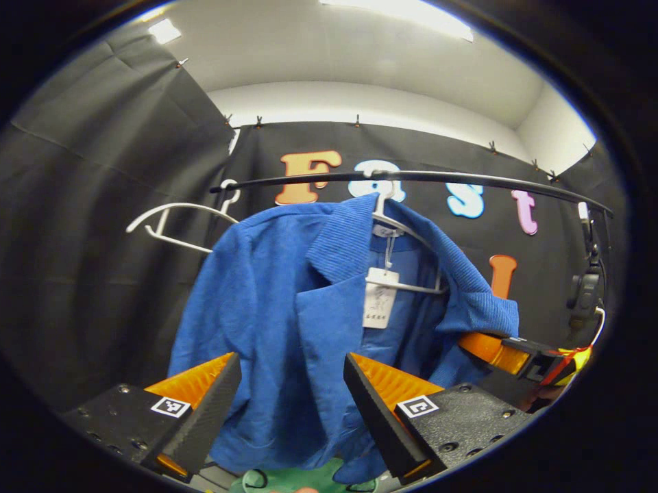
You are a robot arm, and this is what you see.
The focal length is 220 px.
Give me the depth of the surface at column 327, row 237. Measure in inches.

9.4 inches.

Give me the depth of the surface at column 330, row 146. Measure in inches.

36.5 inches.

Give me the depth of the surface at column 141, row 372. Measure in inches.

16.9 inches.

Give me the depth of the surface at column 231, row 146. Measure in inches.

38.9 inches.

Give me the depth of the surface at column 376, row 242. Measure in inches.

12.4 inches.

Give me the depth of the surface at column 300, row 119. Measure in inches.

39.9 inches.

Range to the surface at column 266, row 185 (inches)?

16.2 inches.

Determine the distance from the surface at column 327, row 237 to the surface at column 376, row 242. Measure in inches.

4.1 inches.

